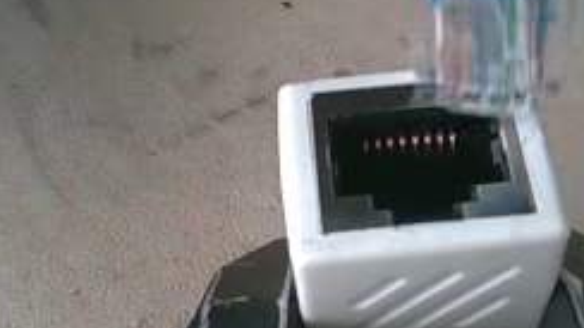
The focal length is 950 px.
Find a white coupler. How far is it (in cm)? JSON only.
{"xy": [417, 247], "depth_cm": 7.1}
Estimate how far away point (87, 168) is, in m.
0.108
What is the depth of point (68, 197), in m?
0.106
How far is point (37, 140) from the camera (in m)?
0.110
